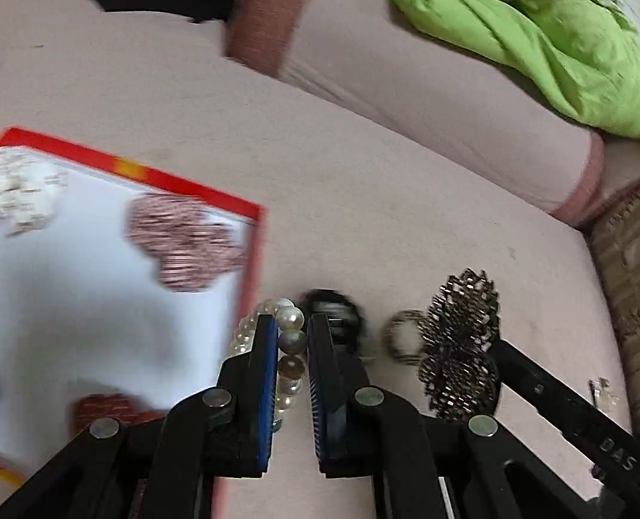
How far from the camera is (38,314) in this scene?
202 millimetres

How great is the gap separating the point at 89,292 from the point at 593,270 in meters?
0.89

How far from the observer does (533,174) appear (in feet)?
1.99

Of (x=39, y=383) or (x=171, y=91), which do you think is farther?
(x=171, y=91)

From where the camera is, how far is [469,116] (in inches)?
21.12

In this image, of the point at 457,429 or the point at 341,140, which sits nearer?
the point at 457,429

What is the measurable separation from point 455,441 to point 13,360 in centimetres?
26.0

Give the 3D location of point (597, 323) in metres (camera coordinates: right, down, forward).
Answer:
(0.535, 0.134, 0.548)

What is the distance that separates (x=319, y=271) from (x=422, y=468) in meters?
0.29

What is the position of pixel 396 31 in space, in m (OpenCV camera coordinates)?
(0.120, -0.333, 0.459)

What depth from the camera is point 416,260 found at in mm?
408

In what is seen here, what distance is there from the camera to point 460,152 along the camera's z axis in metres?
0.59

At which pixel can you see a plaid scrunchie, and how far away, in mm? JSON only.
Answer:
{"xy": [183, 244], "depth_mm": 254}

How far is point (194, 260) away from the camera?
253mm

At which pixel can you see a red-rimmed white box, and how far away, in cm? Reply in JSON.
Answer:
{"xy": [201, 191], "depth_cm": 29.6}

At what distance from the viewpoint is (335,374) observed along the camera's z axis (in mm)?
94

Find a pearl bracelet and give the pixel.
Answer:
[291,357]

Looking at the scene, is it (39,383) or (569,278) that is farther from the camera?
(569,278)

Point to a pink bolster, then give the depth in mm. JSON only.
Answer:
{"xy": [416, 71], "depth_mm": 492}

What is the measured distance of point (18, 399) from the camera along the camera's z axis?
0.17 metres

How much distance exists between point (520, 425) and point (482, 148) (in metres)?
0.45
